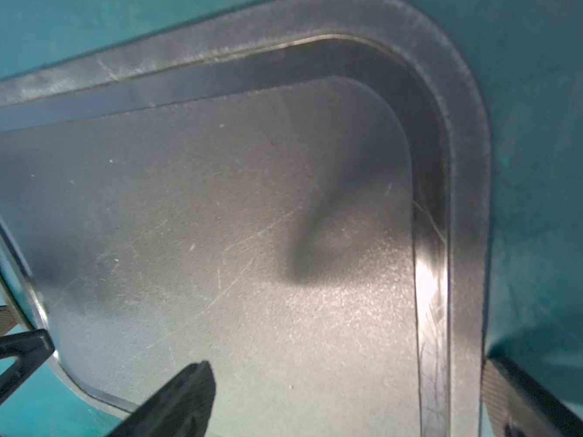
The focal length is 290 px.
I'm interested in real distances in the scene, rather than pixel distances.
I'd like to know the distance between point 102,426 and point 49,281. 5.0in
Say the depth of point 294,276. 4.3in
By what amount is point 102,426 deeper than point 49,281? 2.0in
Estimate how far from the lens point 323,124 is. 3.4in
distance camera point 541,332 2.9in
What's the range from the camera to point 579,378? 2.8in
Depth reading at point 503,85? 2.4in
